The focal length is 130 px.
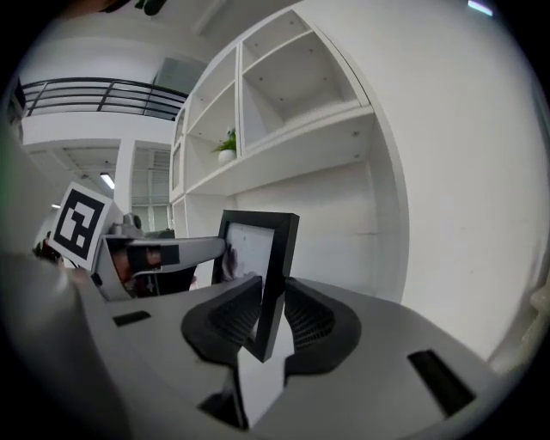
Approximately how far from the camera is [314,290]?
0.262 feet

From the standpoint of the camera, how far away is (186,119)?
20.42 inches

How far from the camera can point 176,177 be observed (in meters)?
0.599

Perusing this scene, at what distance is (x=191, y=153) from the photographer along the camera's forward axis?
547 mm

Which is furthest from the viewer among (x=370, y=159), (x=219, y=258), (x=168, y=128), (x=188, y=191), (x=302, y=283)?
(x=168, y=128)

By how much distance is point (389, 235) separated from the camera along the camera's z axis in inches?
7.91

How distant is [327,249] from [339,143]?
352 mm

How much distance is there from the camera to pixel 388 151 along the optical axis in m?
0.137

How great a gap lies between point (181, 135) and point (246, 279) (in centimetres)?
80.2

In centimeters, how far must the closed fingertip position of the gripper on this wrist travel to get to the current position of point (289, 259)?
2.6

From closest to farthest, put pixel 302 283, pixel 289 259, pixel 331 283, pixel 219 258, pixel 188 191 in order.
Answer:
pixel 302 283 < pixel 289 259 < pixel 219 258 < pixel 331 283 < pixel 188 191

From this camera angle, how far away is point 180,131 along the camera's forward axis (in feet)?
1.960

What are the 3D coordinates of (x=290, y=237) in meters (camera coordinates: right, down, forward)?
(0.015, 0.020, 0.117)

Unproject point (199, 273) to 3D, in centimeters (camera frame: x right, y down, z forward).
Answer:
(-35.9, 27.7, 54.4)

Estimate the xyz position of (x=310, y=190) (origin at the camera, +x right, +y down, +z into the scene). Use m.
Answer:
(0.138, -0.099, 0.480)

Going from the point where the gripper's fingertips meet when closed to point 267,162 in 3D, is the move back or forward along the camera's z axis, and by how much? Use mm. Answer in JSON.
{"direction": "forward", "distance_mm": 224}

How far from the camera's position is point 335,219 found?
428mm

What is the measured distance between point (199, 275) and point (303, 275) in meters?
0.484

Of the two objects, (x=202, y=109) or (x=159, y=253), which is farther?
(x=202, y=109)

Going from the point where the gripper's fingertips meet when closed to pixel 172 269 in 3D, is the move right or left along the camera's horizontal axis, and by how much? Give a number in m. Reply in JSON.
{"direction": "left", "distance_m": 0.095}

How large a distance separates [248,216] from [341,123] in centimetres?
21.3

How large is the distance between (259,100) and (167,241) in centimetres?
48.6

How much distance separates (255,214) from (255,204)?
53.6 cm

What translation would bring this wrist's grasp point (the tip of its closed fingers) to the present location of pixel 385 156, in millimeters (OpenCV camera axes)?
(180, -146, 49)

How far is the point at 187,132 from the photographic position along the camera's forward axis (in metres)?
0.522

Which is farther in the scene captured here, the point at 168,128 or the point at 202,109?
the point at 168,128

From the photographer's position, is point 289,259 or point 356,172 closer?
point 289,259
